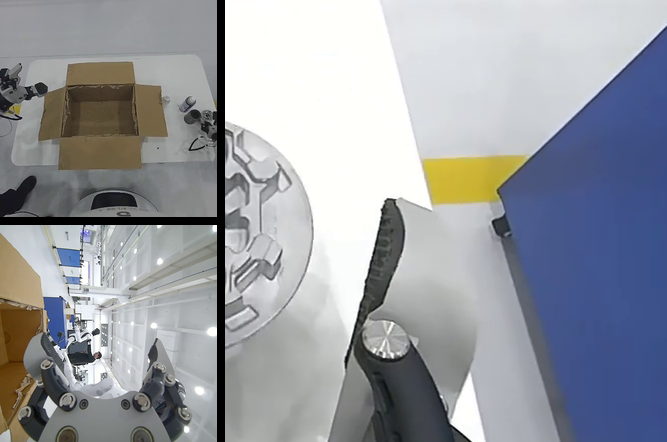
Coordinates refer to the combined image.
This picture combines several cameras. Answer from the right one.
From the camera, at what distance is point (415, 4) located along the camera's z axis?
1.162 metres

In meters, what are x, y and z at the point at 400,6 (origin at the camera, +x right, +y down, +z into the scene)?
(-0.107, -0.475, 1.147)

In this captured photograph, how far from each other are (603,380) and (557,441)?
0.227 meters

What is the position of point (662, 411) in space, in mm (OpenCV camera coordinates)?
(237, 222, 667)

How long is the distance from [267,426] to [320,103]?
11.9 cm

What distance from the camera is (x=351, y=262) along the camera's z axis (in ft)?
0.561

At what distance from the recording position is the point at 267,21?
19.8 centimetres

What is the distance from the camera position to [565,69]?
1209mm

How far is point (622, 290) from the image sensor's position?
2.358 ft

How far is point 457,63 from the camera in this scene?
1127mm

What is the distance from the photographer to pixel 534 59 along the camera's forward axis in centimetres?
119.7

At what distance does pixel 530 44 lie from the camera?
3.973 feet

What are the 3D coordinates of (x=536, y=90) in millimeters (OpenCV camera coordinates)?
(173, -267, 1161)

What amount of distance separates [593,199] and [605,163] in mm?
54

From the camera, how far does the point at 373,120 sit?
195 mm

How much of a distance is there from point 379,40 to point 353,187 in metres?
0.072
